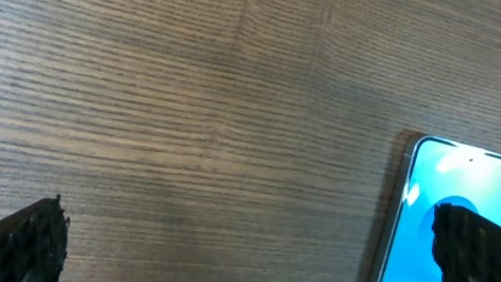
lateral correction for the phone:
right
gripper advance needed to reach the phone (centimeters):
8.9
